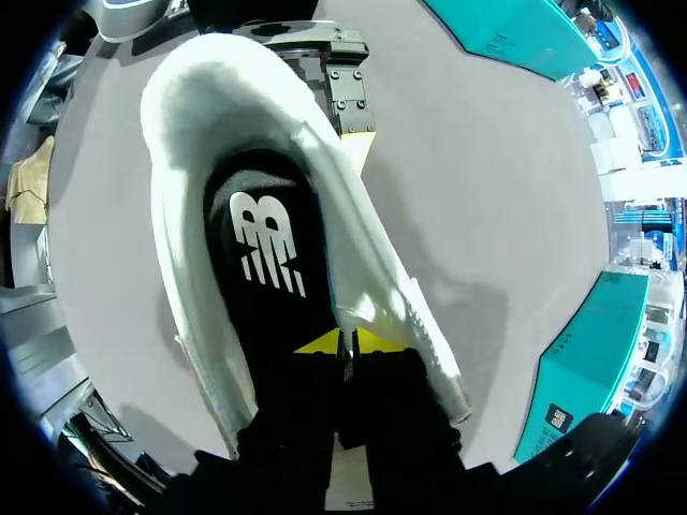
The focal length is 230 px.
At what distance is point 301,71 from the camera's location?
0.144 meters

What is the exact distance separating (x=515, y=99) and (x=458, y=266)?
0.239 meters

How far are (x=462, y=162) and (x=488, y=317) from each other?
0.145 m

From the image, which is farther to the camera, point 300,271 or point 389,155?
point 389,155

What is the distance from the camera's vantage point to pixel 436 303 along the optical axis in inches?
6.67

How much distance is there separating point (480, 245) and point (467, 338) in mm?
86

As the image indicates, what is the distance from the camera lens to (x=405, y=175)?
16.1cm

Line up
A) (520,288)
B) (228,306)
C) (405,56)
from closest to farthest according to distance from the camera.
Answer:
(228,306) → (405,56) → (520,288)

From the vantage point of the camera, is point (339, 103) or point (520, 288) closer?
point (339, 103)

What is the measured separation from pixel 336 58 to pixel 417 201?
4.53 inches

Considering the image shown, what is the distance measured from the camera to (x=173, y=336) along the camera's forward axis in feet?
0.444

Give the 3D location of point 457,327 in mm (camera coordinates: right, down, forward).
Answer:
(96, 70, 174)

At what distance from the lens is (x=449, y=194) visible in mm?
168

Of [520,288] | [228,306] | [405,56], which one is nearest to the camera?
[228,306]

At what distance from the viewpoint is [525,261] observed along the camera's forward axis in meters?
0.187

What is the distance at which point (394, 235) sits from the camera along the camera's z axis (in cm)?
16.2

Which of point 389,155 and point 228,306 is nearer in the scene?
point 228,306

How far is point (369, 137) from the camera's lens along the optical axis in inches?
4.56

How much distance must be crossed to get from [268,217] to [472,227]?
15.9 cm

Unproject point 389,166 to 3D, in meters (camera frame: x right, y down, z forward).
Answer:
(0.030, -0.060, 0.159)

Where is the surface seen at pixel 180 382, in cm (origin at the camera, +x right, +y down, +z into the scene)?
(-15.1, 12.2, 13.6)

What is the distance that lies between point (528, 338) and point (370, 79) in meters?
0.324

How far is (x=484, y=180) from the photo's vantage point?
0.174 m
